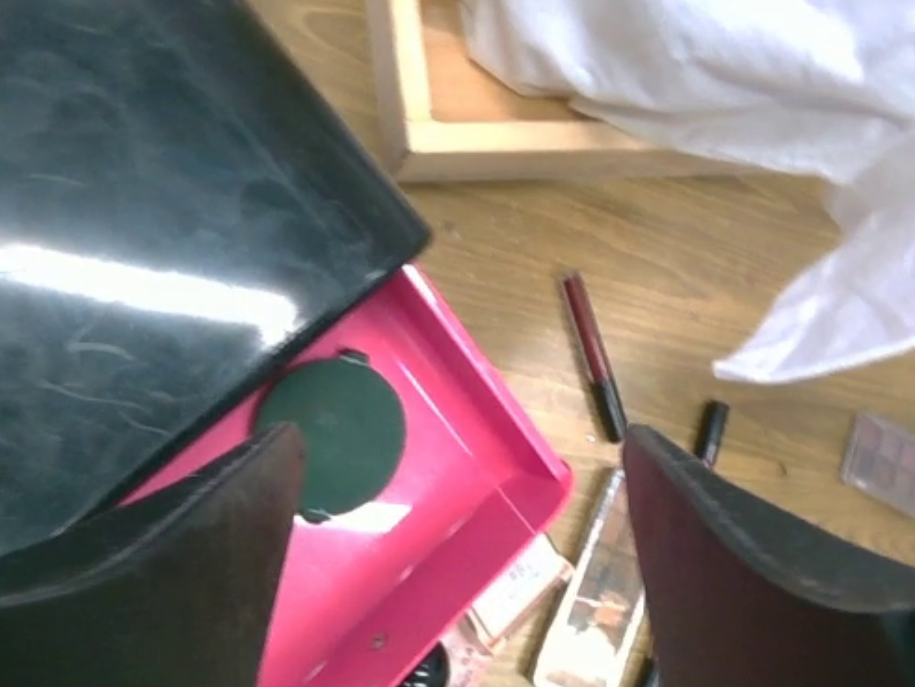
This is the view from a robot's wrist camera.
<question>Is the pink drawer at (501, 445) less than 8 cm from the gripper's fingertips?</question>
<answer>no</answer>
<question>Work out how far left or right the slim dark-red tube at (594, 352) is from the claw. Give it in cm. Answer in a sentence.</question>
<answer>That's 6.6 cm right.</answer>
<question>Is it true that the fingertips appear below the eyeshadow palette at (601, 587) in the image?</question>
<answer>No.</answer>
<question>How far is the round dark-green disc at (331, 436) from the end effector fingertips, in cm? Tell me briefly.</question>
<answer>Something like 10.8 cm.</answer>
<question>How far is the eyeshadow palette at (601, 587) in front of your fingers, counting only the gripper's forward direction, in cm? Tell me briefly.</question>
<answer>Looks like 8.2 cm.</answer>
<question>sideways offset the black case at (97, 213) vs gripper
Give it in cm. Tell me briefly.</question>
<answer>Close to 9.2 cm left.</answer>
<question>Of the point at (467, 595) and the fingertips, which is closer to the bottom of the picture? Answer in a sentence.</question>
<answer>The point at (467, 595) is nearer the bottom of the picture than the fingertips.</answer>
